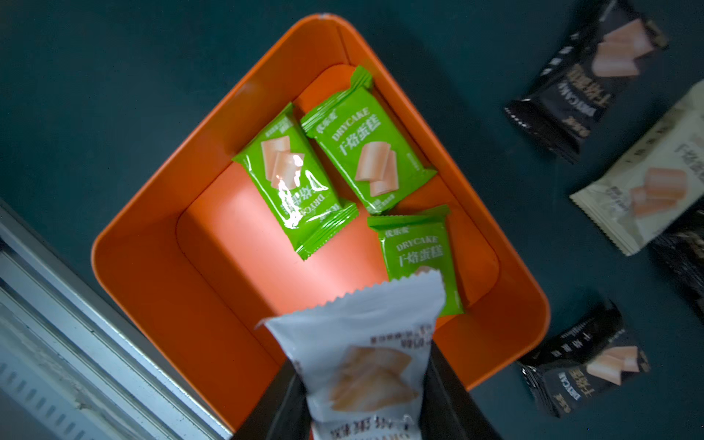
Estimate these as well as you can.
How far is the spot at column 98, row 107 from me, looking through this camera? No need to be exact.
about 7 inches
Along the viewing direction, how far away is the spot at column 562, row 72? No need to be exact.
about 6 inches
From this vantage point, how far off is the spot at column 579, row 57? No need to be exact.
about 6 inches
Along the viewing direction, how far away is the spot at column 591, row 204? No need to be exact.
about 7 inches
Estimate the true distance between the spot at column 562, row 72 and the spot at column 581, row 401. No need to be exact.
about 8 inches
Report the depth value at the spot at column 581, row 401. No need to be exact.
about 7 inches
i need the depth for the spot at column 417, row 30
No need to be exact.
about 6 inches
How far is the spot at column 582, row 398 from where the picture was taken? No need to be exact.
about 7 inches
